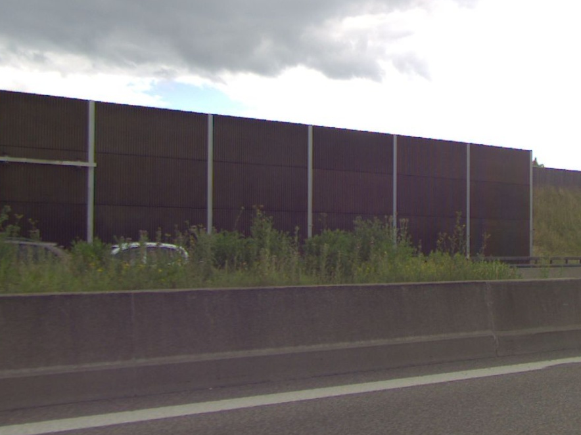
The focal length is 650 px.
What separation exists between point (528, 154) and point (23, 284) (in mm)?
35702

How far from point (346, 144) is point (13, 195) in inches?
595

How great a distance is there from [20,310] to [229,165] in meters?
23.6

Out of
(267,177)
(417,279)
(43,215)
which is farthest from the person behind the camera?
(267,177)

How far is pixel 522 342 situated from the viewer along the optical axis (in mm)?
8194

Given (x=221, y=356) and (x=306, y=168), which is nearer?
(x=221, y=356)

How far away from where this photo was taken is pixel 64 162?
25681mm

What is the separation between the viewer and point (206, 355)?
245 inches

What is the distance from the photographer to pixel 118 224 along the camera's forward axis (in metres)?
26.6

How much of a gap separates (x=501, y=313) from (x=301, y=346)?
9.62 feet

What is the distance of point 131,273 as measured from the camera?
7.25 m

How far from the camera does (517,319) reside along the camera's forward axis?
8.24m

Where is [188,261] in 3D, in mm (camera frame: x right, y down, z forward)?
(-1233, 518, 7921)

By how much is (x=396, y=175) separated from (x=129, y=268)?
89.5 feet

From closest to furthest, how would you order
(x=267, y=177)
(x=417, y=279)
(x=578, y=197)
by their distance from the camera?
1. (x=417, y=279)
2. (x=267, y=177)
3. (x=578, y=197)

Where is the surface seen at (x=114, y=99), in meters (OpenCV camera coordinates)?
(-7.10, -4.61, 26.69)

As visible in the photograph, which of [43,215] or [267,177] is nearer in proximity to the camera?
[43,215]

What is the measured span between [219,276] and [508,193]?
3212 cm

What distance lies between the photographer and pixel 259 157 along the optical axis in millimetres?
29683

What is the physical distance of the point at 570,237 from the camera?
154 feet

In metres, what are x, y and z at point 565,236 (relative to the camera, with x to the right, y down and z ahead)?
(20.12, 1.35, 46.35)

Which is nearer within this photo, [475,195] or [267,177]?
[267,177]

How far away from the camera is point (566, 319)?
8.68 metres
